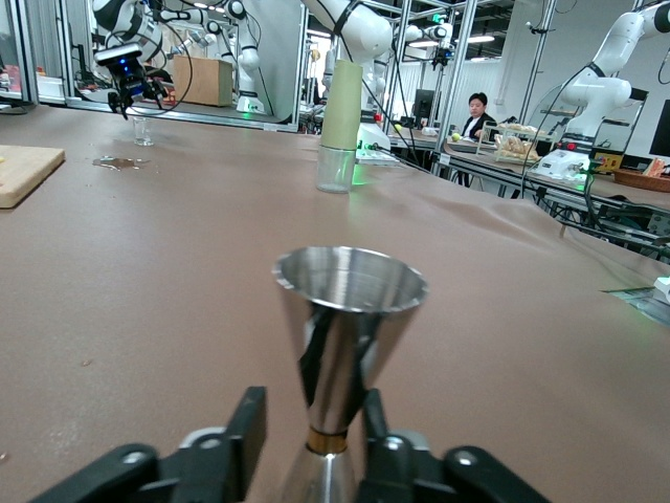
Looking at the image, how far left or right of the fingertips is the steel jigger at pixel (350, 313)? About 1.3 centimeters right.
What distance is the steel jigger at pixel (350, 313) from the camera at? Looks like 10.1 centimeters.
Quick one: in the hand's frame, is the steel jigger at pixel (350, 313) up or down from the tool line, and how far? 5.3 centimeters up in the wrist view.
